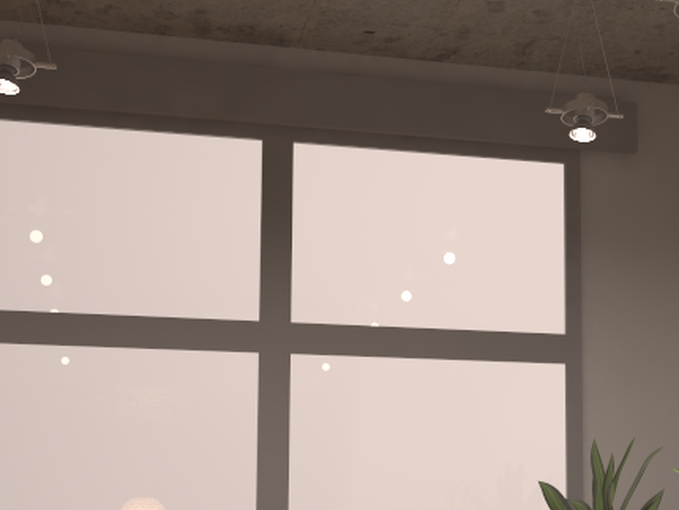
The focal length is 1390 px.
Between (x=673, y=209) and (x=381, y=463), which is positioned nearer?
(x=381, y=463)

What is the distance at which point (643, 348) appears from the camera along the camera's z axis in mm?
4666

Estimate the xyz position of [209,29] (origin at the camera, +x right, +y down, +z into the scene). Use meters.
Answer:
(-0.40, -0.70, 4.55)

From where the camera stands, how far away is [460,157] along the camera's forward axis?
469 centimetres

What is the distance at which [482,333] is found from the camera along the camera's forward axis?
4.57m

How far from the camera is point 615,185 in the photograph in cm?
477

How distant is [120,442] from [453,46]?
1651mm

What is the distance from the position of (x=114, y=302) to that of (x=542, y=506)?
1.51 m

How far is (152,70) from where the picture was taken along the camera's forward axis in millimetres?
4542

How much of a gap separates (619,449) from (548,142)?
3.47 feet

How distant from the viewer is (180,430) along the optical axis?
4361 millimetres

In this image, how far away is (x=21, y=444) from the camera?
4.28 m

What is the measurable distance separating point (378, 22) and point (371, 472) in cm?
141

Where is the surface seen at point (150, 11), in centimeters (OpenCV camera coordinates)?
(-56, -73, 443)

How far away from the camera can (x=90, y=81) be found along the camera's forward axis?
4501 millimetres

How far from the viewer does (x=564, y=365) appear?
15.1 ft

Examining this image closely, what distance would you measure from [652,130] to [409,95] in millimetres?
877

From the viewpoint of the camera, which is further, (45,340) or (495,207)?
(495,207)

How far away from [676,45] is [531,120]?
540 millimetres

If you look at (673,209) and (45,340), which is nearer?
(45,340)

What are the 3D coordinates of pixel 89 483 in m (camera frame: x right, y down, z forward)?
(-0.75, 0.70, 4.29)
